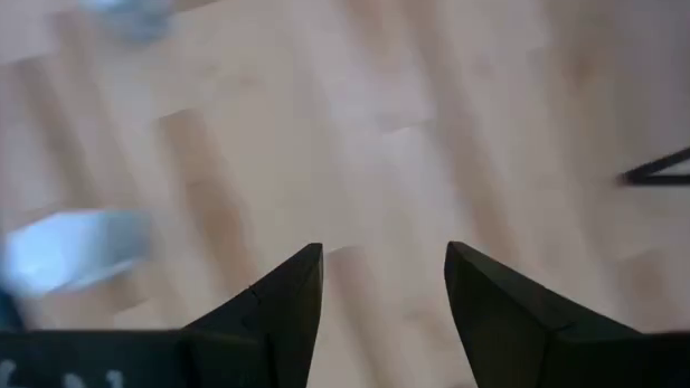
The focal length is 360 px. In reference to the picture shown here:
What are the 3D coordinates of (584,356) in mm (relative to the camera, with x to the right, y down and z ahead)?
(34, 23, 50)

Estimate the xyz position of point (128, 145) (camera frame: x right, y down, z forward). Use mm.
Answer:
(-175, -39, 297)

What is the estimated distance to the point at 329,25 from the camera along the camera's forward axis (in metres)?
0.30

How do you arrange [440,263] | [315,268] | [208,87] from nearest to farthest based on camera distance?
[315,268], [208,87], [440,263]

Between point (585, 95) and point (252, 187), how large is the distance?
309 mm

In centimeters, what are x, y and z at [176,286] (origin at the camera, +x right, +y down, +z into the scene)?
(-14.1, 7.8, 30.5)

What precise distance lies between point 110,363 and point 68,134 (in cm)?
32.9

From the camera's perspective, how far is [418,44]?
31.1cm

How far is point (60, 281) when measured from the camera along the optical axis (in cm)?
22.8

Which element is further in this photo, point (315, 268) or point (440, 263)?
point (440, 263)

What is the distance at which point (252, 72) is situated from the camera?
0.990 feet

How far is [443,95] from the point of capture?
31.5 centimetres

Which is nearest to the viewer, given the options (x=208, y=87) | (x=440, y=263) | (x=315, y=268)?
(x=315, y=268)

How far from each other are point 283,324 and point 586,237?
0.36 metres

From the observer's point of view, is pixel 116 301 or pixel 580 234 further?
pixel 580 234

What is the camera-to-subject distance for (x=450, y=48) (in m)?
0.31

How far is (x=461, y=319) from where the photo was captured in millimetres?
92

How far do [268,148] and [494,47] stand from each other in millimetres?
215

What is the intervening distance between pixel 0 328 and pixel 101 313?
0.07 m

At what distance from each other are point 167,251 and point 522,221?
311mm

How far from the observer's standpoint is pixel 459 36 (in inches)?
12.33

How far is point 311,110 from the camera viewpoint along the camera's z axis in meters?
0.31
